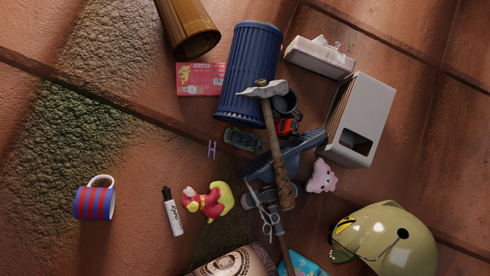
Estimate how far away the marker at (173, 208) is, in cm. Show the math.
Edge pixels: (164, 186), (179, 236)
True size parallel to the image plane: about 13.0 cm
Size in the image = sqrt((179 - 164)^2 + (236 - 186)^2) = 52 px
Focal length: about 350 px
Distance = focal length * true size / size in the image = 350 * 13.0 / 52 = 87.5 cm
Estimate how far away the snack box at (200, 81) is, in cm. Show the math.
Edge pixels: (176, 79), (223, 79)
True size parallel to the image plane: about 12.6 cm
Size in the image = 223 - 176 = 47 px
Distance = focal length * true size / size in the image = 350 * 12.6 / 47 = 93.8 cm
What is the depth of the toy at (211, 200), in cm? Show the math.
Edge pixels: (181, 201), (234, 201)
True size parallel to the image plane: about 13.4 cm
Size in the image = 234 - 181 = 53 px
Distance = focal length * true size / size in the image = 350 * 13.4 / 53 = 88.5 cm
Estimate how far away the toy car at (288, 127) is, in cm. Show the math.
Edge pixels: (274, 124), (299, 124)
True size parallel to the image plane: about 6.4 cm
Size in the image = 299 - 274 = 25 px
Distance = focal length * true size / size in the image = 350 * 6.4 / 25 = 89.6 cm
